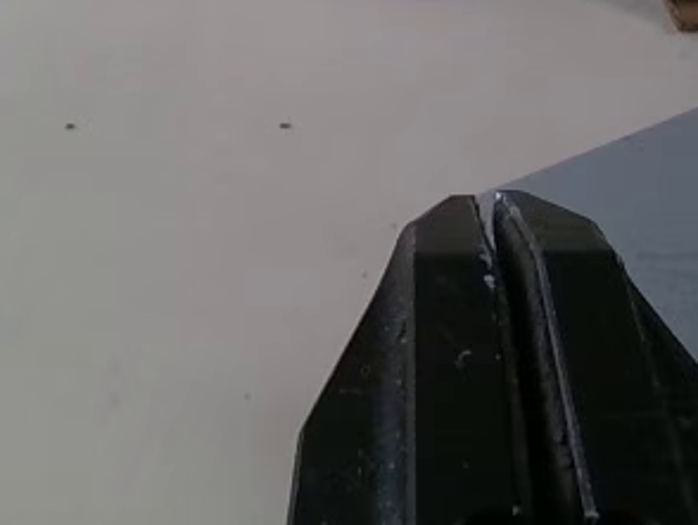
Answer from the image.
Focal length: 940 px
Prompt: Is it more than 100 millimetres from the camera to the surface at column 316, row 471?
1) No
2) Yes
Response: 1

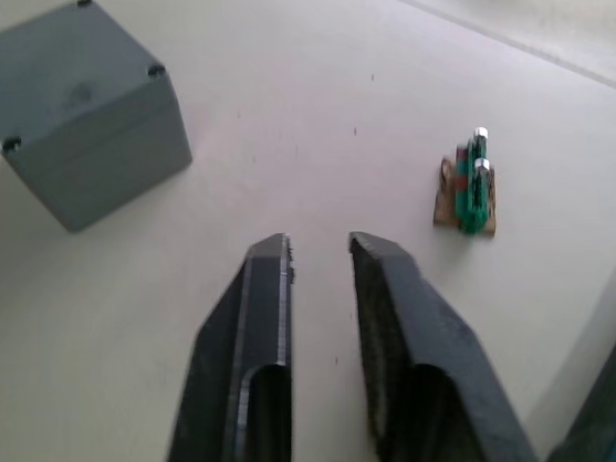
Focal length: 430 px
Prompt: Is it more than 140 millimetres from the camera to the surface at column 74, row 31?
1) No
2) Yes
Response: 2

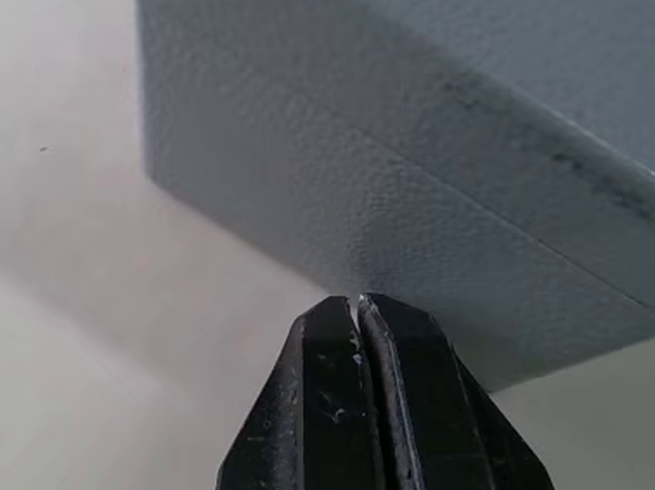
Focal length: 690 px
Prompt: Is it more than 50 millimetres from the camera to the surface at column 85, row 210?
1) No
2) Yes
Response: 2

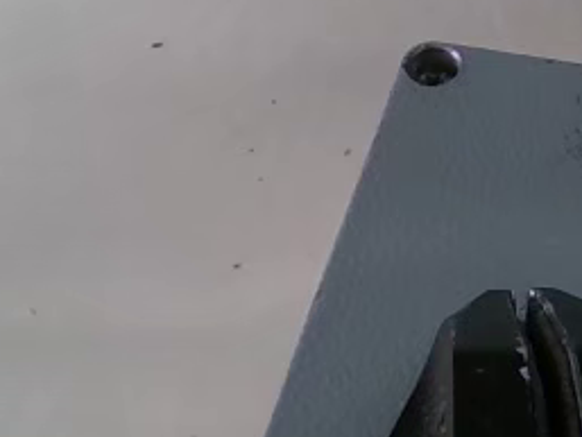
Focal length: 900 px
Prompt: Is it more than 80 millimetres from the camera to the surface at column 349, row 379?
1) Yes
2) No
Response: 1

